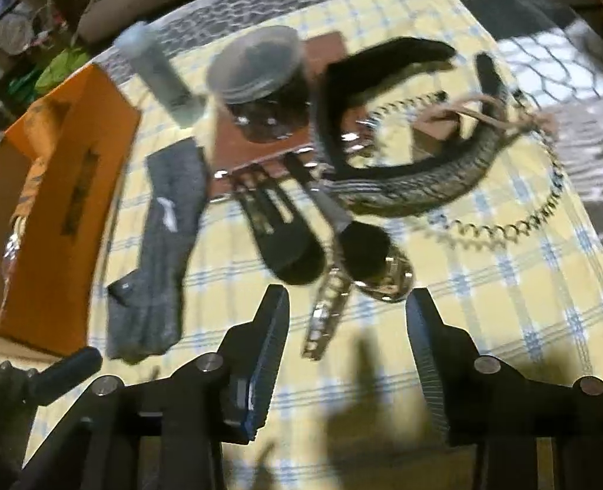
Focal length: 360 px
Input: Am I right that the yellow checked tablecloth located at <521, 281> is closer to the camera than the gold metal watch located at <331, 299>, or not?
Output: yes
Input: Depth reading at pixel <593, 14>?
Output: around 226 mm
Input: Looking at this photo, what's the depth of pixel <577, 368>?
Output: around 147 mm
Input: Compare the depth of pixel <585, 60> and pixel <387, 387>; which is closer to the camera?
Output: pixel <387, 387>
